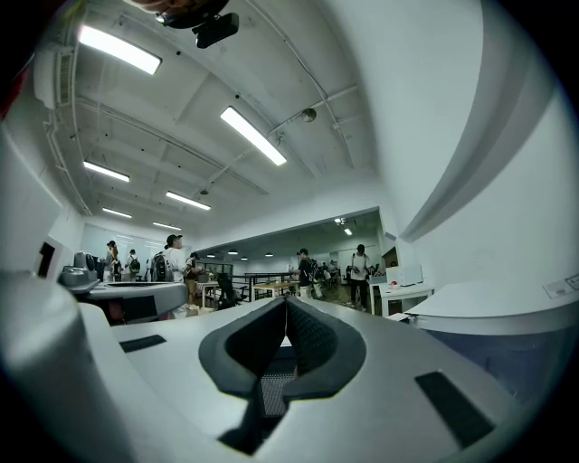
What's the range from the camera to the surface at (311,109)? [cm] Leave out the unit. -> 133.2
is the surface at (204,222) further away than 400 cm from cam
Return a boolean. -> True
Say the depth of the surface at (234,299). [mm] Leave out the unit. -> 2878
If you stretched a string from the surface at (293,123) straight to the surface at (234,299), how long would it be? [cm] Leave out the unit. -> 368.9
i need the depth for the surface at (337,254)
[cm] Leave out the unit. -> 530.7
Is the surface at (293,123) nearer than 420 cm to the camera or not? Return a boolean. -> True
